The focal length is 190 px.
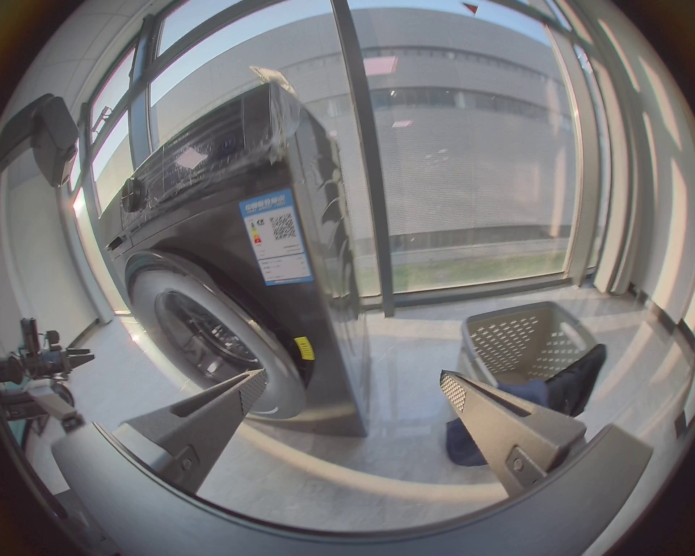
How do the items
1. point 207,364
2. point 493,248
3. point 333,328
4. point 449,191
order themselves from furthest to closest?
point 493,248 → point 449,191 → point 207,364 → point 333,328

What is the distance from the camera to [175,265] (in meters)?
0.20

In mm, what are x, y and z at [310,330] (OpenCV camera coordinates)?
(-54, 77, 268)

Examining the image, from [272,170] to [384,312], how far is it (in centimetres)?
95.0

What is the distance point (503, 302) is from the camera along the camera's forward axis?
3.065 feet

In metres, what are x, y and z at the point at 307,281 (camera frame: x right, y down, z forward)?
(-0.049, 0.003, 0.227)

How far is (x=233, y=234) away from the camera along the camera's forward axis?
207 millimetres

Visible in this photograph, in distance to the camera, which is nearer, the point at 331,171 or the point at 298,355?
the point at 298,355

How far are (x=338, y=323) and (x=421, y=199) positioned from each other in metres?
0.85

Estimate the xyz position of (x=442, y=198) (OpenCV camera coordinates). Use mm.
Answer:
(490, -413, 870)

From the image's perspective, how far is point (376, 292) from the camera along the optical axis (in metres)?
1.14

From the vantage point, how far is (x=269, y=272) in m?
0.23

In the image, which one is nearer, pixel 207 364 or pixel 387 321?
pixel 207 364

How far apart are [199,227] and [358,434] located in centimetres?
66.8

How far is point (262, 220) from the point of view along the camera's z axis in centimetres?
19.5

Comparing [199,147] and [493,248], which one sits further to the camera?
[493,248]

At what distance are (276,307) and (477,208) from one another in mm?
1096

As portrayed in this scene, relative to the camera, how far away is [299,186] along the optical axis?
18.6 cm

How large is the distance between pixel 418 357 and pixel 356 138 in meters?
1.03

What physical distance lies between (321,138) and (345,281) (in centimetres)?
27.2

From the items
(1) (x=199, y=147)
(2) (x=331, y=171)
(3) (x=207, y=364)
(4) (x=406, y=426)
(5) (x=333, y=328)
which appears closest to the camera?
(1) (x=199, y=147)

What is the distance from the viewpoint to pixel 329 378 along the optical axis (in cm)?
32.5

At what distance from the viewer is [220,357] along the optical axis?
0.45m
